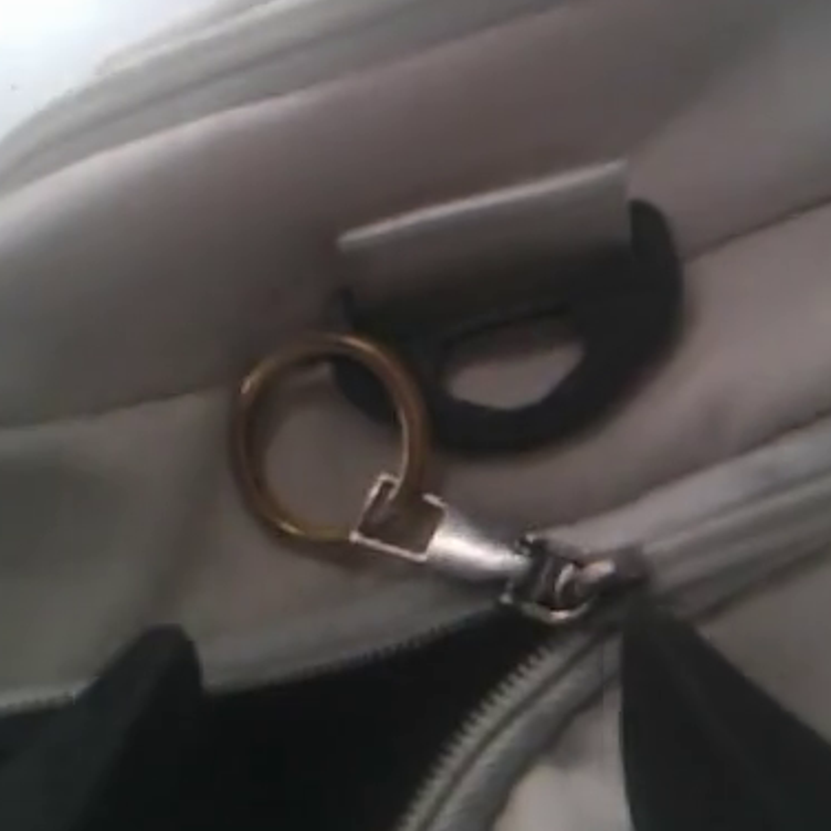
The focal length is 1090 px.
Which way should you move, and how far in each direction, so you point directly at the bag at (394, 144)?
A) left 0.0 centimeters and down 5.7 centimeters
B) left 0.0 centimeters and up 5.7 centimeters
B
8 centimeters forward along the gripper axis — would that still leave it short of the bag?
A) Yes
B) No
B
